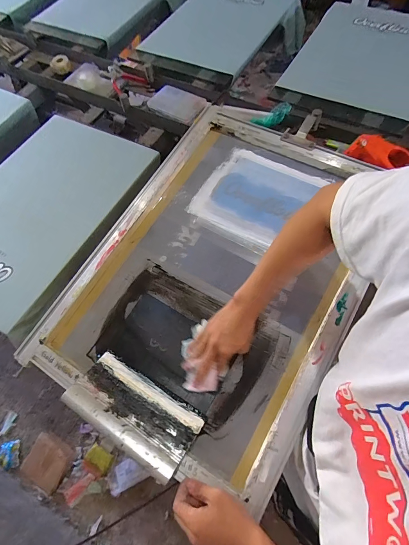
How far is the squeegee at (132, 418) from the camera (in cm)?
52.3
